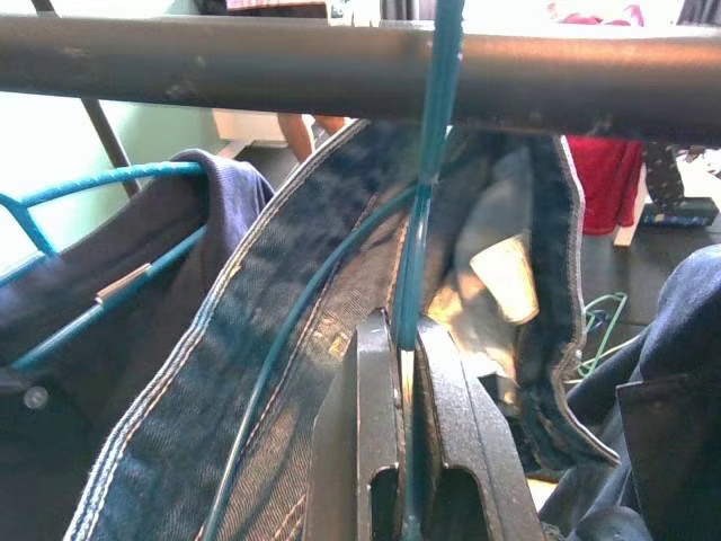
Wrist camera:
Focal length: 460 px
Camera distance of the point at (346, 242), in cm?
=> 14.4 centimeters
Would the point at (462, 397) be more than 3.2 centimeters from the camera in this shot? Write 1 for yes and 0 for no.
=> 1
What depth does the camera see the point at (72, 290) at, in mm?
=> 197 millimeters
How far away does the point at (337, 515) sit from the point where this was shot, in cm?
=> 6.0 centimeters
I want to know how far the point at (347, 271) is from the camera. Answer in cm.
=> 14.2 centimeters
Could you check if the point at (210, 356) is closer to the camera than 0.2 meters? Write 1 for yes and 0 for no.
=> 1
